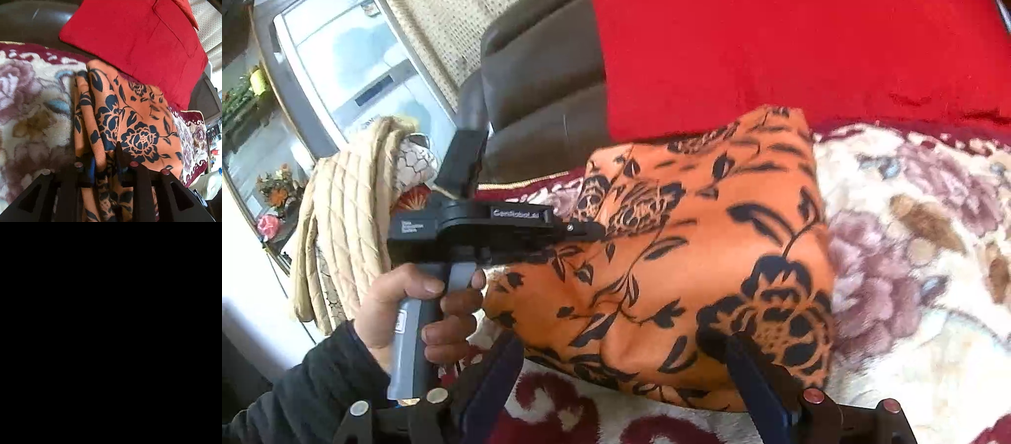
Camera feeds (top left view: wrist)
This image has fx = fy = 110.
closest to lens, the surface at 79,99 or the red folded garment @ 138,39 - the surface at 79,99
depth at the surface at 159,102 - 22.8 centimetres
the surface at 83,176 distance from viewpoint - 6.4 centimetres
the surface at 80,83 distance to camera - 13.1 centimetres
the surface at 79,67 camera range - 20.5 centimetres
